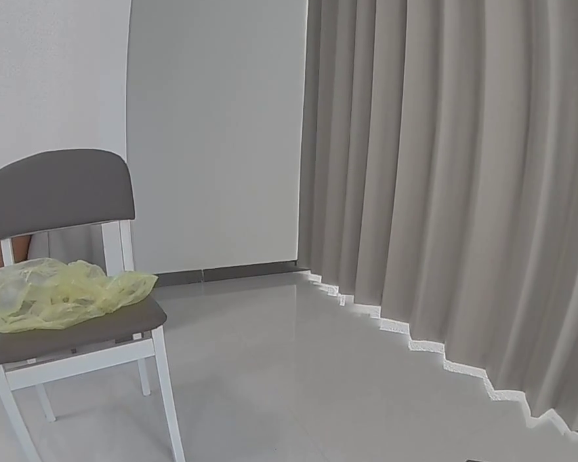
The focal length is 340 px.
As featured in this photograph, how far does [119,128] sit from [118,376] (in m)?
0.961

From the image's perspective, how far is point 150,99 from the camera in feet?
6.572

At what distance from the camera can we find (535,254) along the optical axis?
95.0cm

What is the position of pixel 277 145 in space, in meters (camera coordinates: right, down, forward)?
(-0.077, -0.591, 2.361)

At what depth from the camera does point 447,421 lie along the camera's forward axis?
0.916 metres

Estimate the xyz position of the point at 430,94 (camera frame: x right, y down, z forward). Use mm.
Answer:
(608, -621, 1425)

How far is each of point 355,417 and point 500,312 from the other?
0.666 metres

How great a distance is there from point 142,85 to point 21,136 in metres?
0.762

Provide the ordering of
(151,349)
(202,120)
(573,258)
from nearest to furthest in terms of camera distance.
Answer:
(151,349), (573,258), (202,120)

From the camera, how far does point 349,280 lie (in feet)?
6.417

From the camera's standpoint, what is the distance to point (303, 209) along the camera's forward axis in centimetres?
244.8

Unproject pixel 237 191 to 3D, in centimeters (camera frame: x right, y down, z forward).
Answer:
(-34.3, -26.5, 229.0)

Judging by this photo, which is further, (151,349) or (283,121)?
(283,121)

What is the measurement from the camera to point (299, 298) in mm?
2011

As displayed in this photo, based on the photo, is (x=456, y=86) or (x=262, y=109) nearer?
(x=456, y=86)

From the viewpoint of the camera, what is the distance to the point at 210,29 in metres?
2.064

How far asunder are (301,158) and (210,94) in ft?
2.453

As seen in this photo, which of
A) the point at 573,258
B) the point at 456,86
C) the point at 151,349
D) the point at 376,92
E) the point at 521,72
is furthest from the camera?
the point at 376,92

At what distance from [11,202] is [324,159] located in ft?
5.751

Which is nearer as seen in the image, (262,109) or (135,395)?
(135,395)

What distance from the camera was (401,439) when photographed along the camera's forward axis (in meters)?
0.848

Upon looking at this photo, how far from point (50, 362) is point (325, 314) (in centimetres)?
141.3

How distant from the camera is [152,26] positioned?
6.308ft
